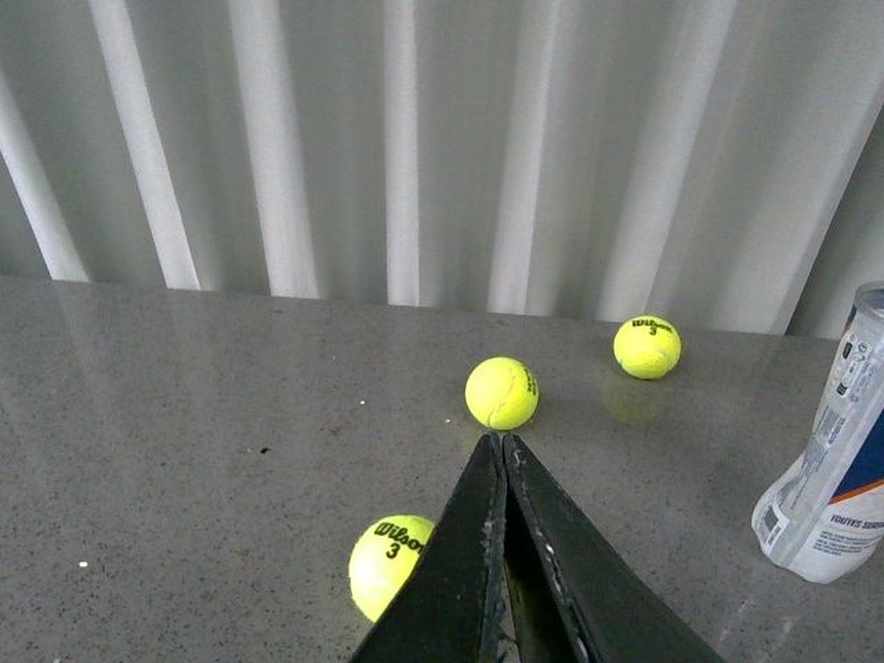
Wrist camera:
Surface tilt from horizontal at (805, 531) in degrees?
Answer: 88°
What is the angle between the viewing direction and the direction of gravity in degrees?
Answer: 60°
